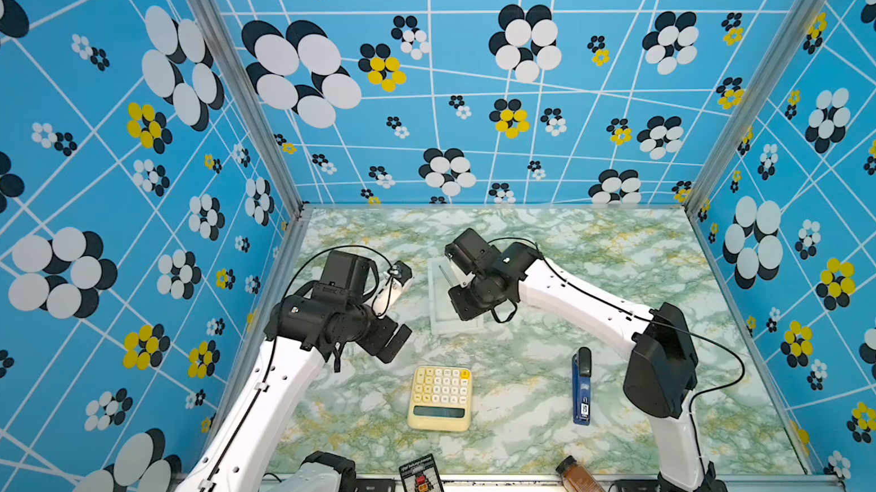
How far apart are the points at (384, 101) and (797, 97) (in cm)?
90.8
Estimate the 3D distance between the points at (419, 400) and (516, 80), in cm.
74.7
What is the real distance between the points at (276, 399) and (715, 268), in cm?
113.2
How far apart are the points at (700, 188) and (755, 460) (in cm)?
69.6
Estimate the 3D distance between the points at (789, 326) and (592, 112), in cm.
64.9
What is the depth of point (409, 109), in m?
1.031
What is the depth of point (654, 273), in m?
1.074
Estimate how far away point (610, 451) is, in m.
0.807
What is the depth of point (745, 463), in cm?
79.2
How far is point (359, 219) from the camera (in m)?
1.197
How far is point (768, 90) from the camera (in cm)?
93.7
